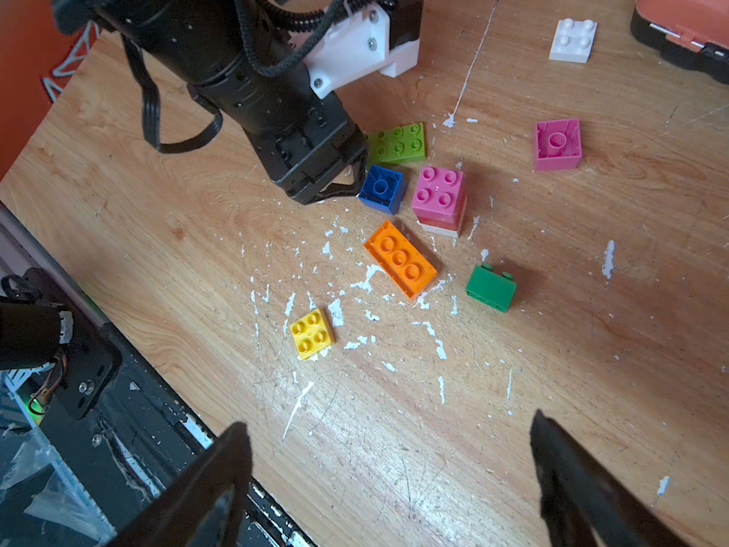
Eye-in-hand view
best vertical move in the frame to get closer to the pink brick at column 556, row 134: up
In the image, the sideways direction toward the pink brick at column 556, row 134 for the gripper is right.
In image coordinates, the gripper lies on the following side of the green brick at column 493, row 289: left.
